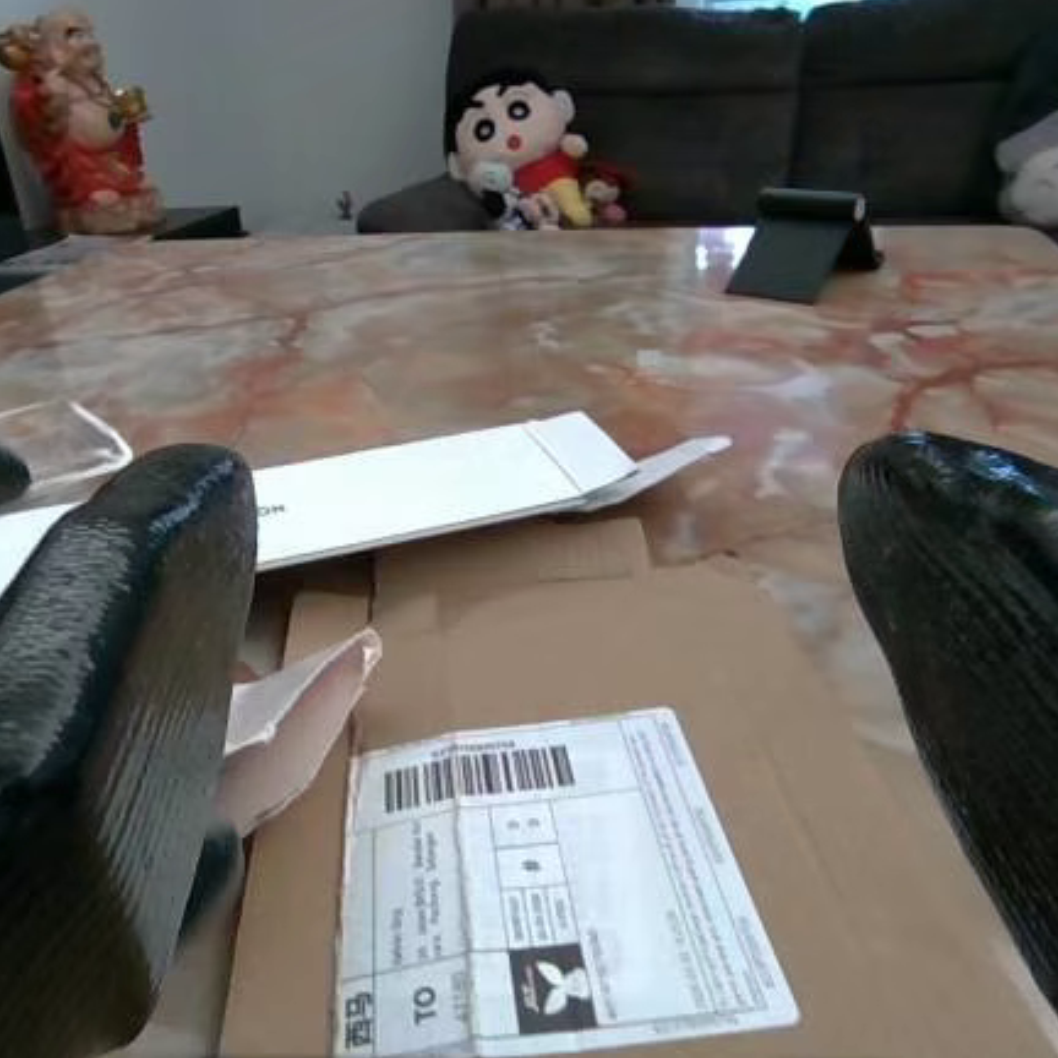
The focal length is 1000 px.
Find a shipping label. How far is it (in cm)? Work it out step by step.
Location: (559, 877)
Endpoints: (342, 910), (739, 866)
Span in the image = sqrt((739 - 342)^2 + (910 - 866)^2) = 399 px
Real span: about 9.1 cm
Depth = focal length * real span / span in the image = 1000 * 9.1 / 399 = 22.8 cm
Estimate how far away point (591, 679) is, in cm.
29.3
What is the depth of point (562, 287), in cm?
73.7
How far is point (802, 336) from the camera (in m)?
0.593
